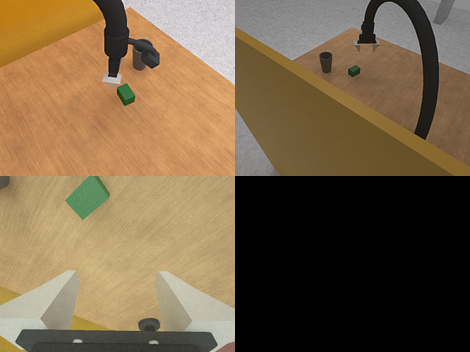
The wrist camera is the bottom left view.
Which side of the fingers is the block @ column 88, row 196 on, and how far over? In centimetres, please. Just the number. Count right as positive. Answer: -4.6
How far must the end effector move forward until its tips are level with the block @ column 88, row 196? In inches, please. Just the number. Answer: 5.3
